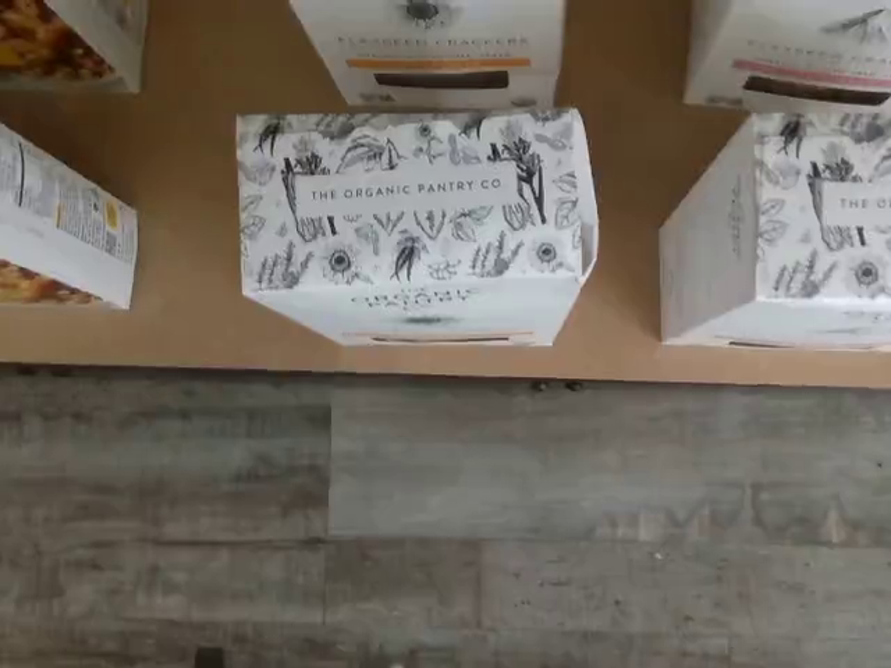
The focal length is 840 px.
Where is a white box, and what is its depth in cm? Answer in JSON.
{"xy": [443, 228], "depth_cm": 28.4}
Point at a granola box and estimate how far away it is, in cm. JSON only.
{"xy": [66, 233], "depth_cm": 40.2}
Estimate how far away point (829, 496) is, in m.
0.51
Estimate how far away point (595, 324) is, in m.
0.47
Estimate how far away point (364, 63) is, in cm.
42.3
